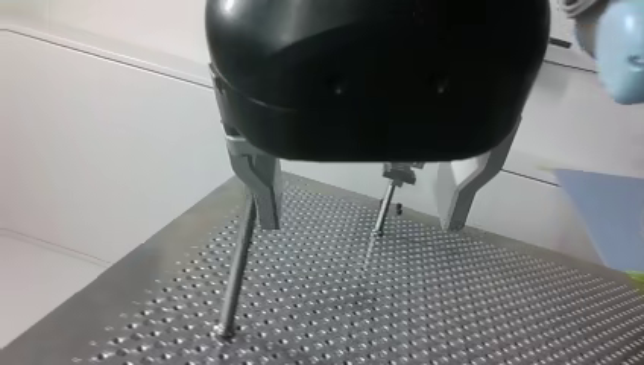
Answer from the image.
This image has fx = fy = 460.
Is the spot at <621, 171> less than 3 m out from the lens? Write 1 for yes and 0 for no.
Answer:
1
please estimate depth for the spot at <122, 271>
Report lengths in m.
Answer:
0.45 m
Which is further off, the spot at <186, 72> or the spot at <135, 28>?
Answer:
The spot at <135, 28>
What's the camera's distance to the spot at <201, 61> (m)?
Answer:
1.50 m
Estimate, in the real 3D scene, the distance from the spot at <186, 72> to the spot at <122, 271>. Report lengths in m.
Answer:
0.97 m
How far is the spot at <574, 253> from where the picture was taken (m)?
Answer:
1.27 m
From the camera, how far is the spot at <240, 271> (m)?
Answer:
0.38 m
